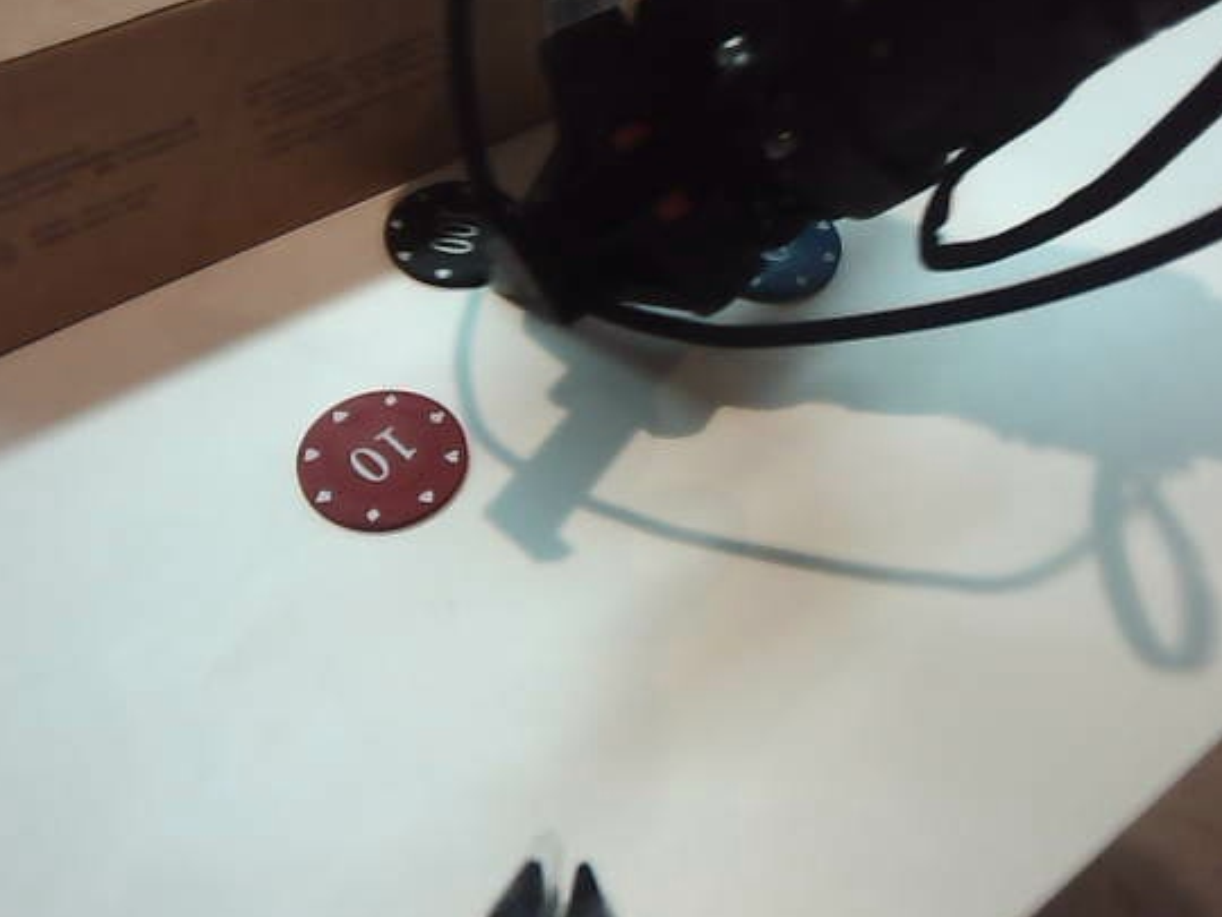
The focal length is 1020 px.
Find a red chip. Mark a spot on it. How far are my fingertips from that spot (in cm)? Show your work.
Where the fingertips would meet: at (552, 906), depth ≈ 9.5 cm
Red chip: at (379, 458), depth ≈ 23.8 cm
Ahead = object depth - fingertip depth = 23.8 - 9.5 = 14.3 cm
Right of the fingertips ≈ -5.4 cm
Down from the fingertips ≈ -4.6 cm
Straight-line distance = √(ahead² + right² + down²) = √(14.3² + (-5.4)² + (-4.6)²) = 16.0 cm
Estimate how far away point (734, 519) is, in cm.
23.4
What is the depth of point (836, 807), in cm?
19.9
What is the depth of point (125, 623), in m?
0.214
